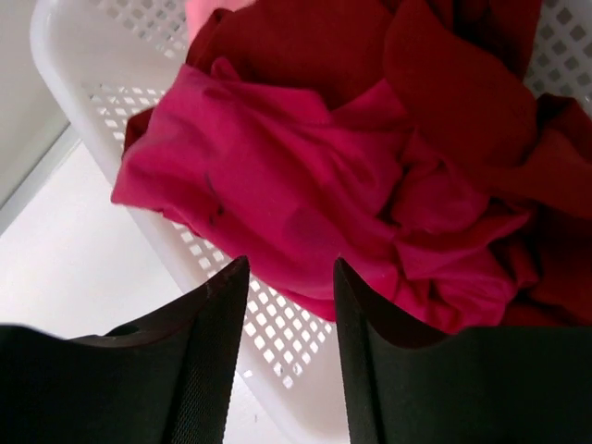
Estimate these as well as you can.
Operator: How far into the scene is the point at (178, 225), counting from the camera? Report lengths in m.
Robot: 0.232 m.
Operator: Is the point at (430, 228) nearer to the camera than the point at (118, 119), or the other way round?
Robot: The point at (430, 228).
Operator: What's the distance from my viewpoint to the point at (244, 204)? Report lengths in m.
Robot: 0.174 m.
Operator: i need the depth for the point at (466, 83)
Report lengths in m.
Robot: 0.159 m.
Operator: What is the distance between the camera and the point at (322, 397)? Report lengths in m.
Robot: 0.236 m.
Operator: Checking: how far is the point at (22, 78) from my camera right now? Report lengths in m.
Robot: 0.297 m.
